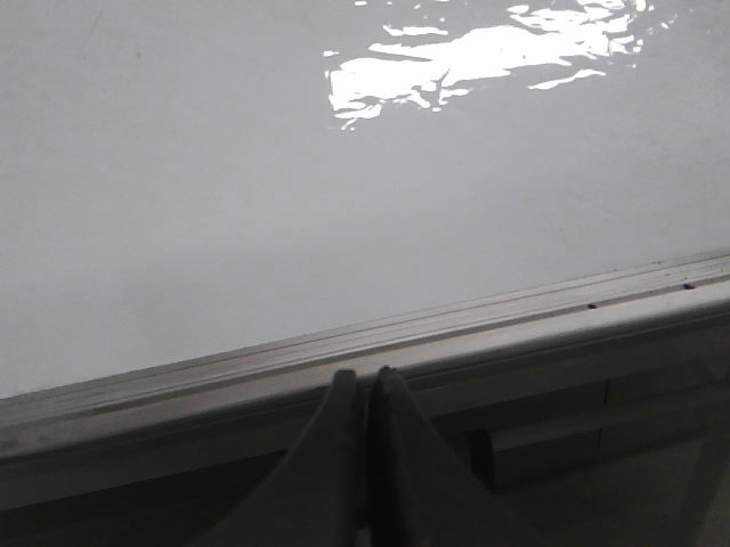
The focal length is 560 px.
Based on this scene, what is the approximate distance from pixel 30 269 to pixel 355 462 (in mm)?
151

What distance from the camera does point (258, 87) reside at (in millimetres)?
201

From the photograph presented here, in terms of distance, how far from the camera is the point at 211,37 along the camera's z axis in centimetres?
20.3

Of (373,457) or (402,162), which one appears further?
(402,162)

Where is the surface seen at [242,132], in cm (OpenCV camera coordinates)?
(-4.3, -4.1, 19.7)

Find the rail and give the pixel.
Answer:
(378, 341)

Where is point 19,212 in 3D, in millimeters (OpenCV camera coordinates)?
(-115, -13, 189)

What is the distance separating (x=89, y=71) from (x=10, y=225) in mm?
59

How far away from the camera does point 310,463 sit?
0.08 m

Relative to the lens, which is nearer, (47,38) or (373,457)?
(373,457)

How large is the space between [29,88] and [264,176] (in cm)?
8.7

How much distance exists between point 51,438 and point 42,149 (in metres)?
0.10

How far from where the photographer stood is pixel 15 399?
6.86 inches

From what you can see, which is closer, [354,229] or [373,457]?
[373,457]

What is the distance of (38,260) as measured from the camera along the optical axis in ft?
0.61

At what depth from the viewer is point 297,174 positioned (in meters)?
0.20

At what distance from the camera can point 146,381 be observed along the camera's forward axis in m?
0.18

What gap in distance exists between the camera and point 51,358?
0.18 m
